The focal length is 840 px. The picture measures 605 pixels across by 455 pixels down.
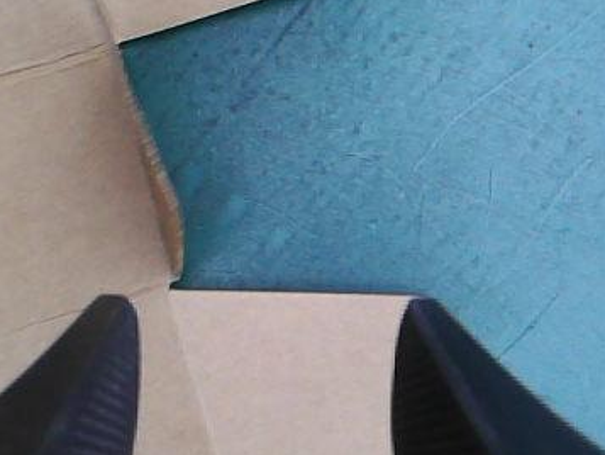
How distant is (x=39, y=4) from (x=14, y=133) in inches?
2.11

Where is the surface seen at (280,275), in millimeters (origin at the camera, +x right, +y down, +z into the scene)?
(-9, 18, 324)

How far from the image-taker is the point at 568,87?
32.3cm

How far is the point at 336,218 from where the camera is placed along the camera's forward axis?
0.324 metres

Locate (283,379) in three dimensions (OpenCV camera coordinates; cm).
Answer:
(-0.7, 5.6, 32.2)

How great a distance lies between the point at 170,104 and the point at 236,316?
8.7cm

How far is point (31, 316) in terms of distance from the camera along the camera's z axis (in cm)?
32.5

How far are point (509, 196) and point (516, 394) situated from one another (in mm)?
236

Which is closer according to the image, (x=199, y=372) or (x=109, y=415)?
(x=109, y=415)

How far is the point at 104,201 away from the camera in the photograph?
0.326m

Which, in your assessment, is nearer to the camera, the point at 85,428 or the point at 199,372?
the point at 85,428

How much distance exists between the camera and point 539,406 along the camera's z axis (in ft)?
0.309

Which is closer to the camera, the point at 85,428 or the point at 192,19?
the point at 85,428

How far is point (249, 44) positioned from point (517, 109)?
0.107m

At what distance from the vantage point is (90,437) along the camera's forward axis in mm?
94

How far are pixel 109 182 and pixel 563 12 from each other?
188 mm

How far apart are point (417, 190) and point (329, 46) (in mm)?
66

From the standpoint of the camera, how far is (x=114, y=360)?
0.103 metres

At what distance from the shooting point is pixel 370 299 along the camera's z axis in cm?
32.2

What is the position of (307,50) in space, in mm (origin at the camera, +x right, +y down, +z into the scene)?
(2, -70, 326)

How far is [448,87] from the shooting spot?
32.4cm
